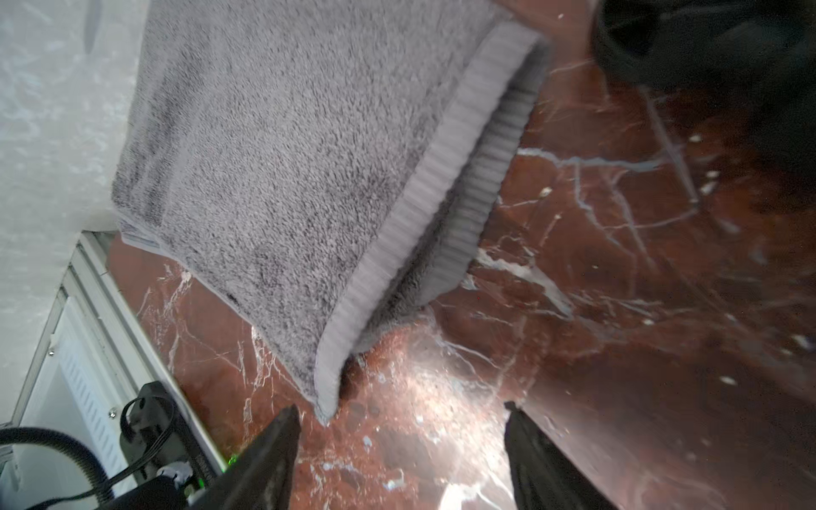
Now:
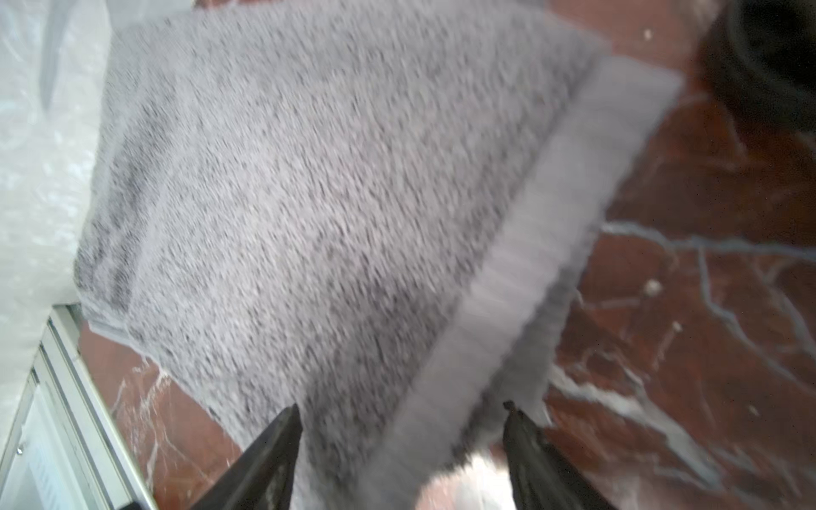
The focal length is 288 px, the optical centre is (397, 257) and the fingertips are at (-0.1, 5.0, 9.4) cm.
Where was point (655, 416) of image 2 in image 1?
[539, 276]
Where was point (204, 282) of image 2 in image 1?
[229, 190]
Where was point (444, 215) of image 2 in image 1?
[402, 122]
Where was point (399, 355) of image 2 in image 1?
[369, 216]
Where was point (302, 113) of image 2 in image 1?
[312, 57]
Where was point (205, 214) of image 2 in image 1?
[231, 138]
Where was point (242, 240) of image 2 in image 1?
[262, 154]
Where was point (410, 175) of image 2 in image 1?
[383, 97]
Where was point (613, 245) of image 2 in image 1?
[523, 164]
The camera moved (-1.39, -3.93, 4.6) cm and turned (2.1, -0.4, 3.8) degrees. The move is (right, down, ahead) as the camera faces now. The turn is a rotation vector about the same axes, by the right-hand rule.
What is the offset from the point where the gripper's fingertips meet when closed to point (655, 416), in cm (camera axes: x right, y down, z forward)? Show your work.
In image 1: (539, 276)
Lens distortion: small
Corrected for the turn = (539, 276) rotated by (-2.1, 0.4, -3.8) degrees = (543, 277)
Disparity in y = 277 - 416 = -139 px
Pixels from centre = 277 - 257 = 20 px
Depth = (focal length * move down - pixels from centre * move ahead) / disparity = (288 * (-3.93) - 20 * 4.6) / (-139) = (-1131.84 - 92) / (-139) = -1223.84 / (-139) = 8.8 cm
Right of the camera ~ 7.9 cm
Down from the camera ~ 4.6 cm
From the fingertips = (right, down, depth) - fingertips = (7.9, 4.6, 8.8) - (-0.1, 5.0, 9.4) = (8.0, -0.4, -0.6) cm
If I closed now, would that point be between the fingertips? no
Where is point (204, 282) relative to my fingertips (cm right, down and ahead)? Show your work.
In image 1: (229, 190)
Lens distortion: small, but non-square pixels can throw off triangulation
Estimated depth ~ 14.6 cm
Right of the camera = (x - centre x) * depth / focal length = (204 - 397) * 14.6 / 288 = -9.8 cm
Down from the camera = (y - centre y) * depth / focal length = (282 - 257) * 14.6 / 288 = 1.3 cm
From the fingertips = (right, down, depth) - fingertips = (-9.8, 1.3, 14.6) - (-0.1, 5.0, 9.4) = (-9.7, -3.7, 5.2) cm
If I closed now, would that point be between the fingertips? no
